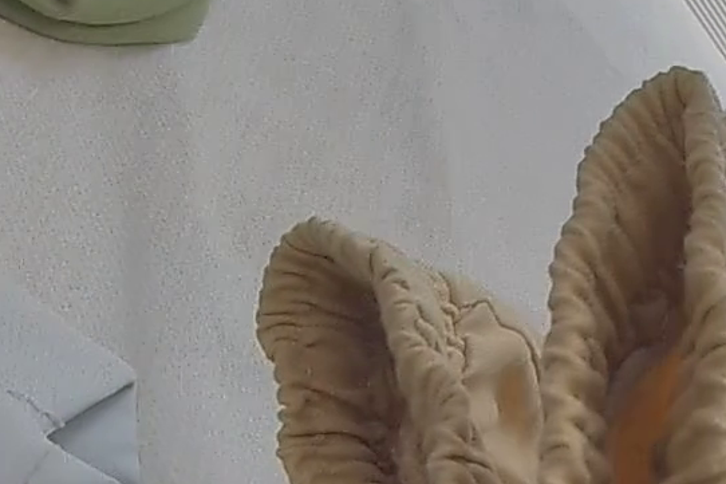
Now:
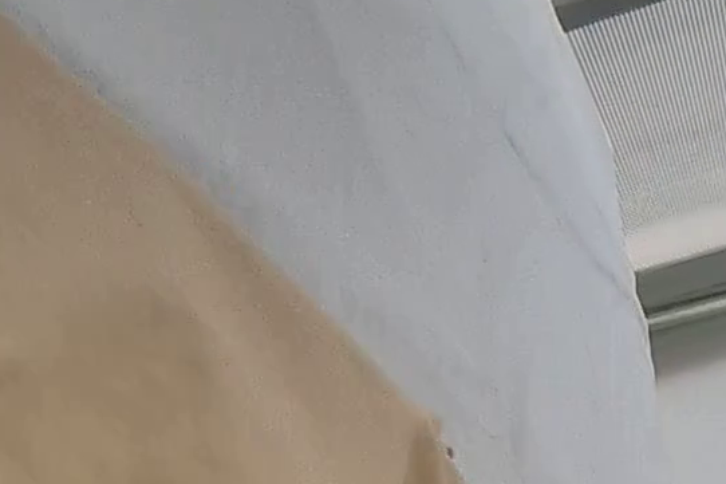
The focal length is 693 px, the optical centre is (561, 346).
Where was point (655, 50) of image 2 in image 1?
out of view
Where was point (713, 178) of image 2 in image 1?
out of view
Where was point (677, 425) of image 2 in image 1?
out of view
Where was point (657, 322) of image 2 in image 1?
out of view
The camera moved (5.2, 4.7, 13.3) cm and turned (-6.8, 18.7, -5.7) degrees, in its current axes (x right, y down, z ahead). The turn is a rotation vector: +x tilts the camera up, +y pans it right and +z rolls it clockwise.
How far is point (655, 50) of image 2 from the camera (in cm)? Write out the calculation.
In image 1: out of view, so can't triangulate
Depth ≈ 145.2 cm
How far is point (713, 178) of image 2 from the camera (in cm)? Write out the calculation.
In image 1: out of view, so can't triangulate
Depth ≈ 186.7 cm
